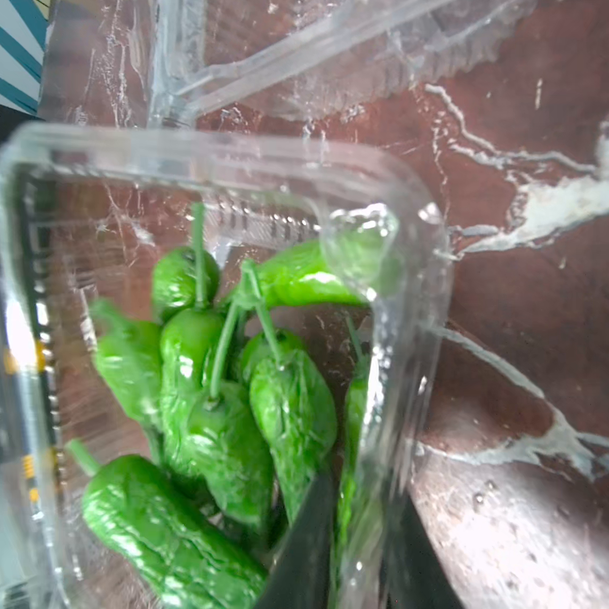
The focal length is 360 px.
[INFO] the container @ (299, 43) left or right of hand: Left
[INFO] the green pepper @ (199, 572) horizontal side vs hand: Left
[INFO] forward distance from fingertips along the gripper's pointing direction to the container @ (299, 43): 13.9 centimeters
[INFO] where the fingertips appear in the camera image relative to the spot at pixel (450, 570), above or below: Above
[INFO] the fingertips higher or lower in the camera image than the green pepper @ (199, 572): Higher
